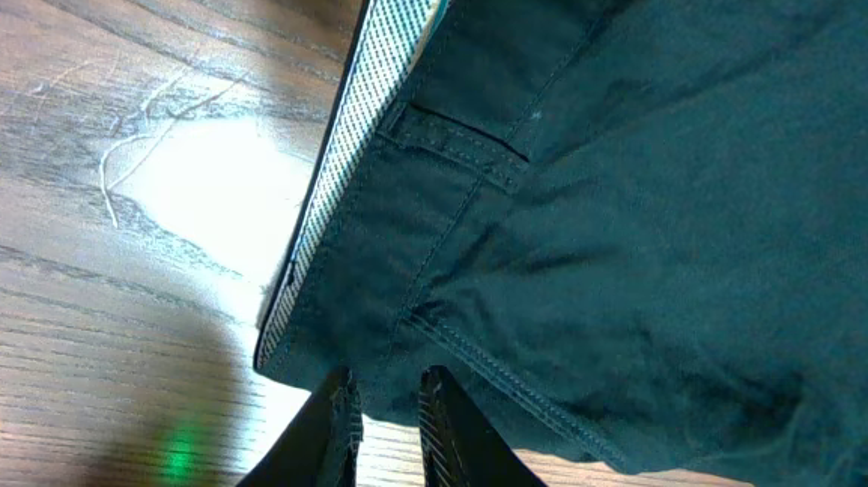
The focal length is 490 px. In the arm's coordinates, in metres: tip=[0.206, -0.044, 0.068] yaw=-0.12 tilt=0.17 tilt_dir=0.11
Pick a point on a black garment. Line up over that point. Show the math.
Black garment: pixel (594, 245)
Spot straight below the gripper: (351, 230)
Offset right in the picture ≈ 0.093 m
Offset up in the picture ≈ -0.015 m
Picture right, in the arm's axes = (cos(yaw), sin(yaw)) = (cos(-0.12), sin(-0.12)) = (0.993, -0.120)
Picture up, in the arm's axes = (-sin(yaw), cos(yaw)) = (0.120, 0.993)
Move = offset right × picture right + offset up × picture up = 0.093 × (0.993, -0.120) + (-0.015) × (0.120, 0.993) = (0.091, -0.026) m
Goal = tip + move = (0.206, -0.044) + (0.091, -0.026) = (0.297, -0.070) m
Distance to move = √(0.091² + (-0.026)²) = 0.095 m
Already lined up (within 0.02 m)? 0.095 ≥ 0.02, so no
